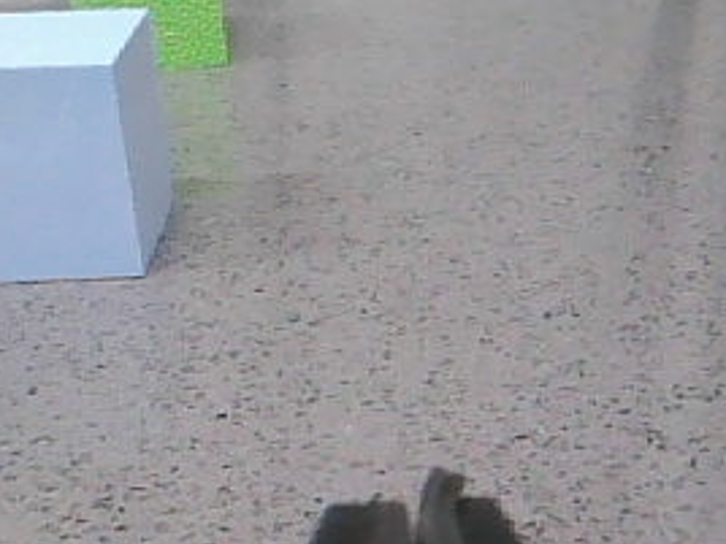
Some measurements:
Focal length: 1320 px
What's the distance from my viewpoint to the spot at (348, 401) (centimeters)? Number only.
30.4

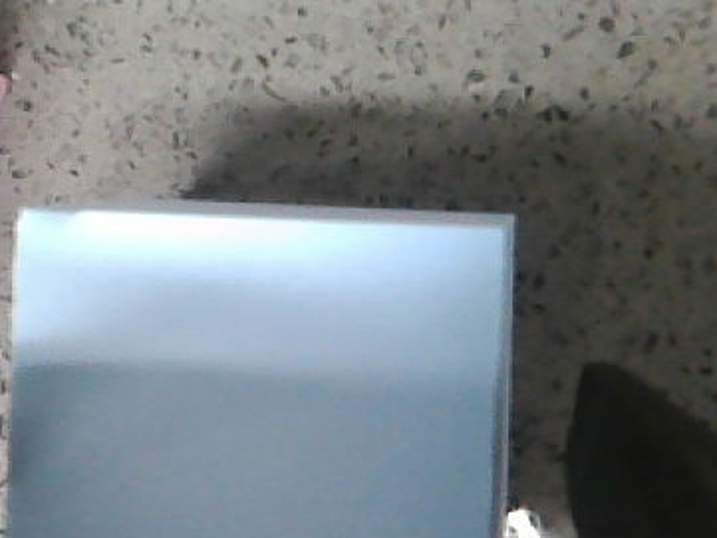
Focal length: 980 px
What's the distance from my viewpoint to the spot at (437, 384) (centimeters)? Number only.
11.3

